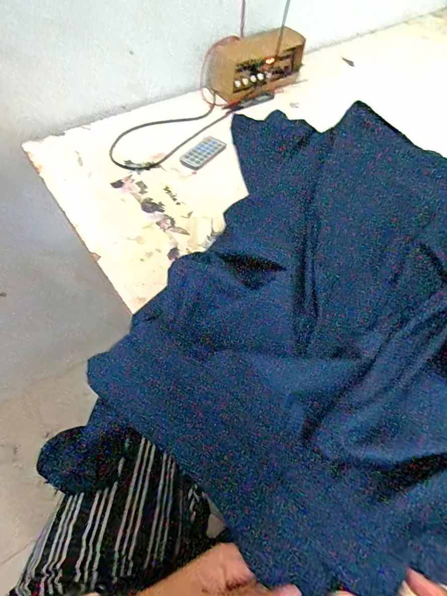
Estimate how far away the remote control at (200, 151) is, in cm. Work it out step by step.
Edge pixels: (185, 167), (219, 140)
Real size across the view ≈ 7.4 cm
Size in pixels = √((219 - 185)² + (167 - 140)²) = 43 px
Focal length ≈ 350 px
Distance from the camera = focal length · real size / size in pixels = 350 · 7.4 / 43 = 60.2 cm
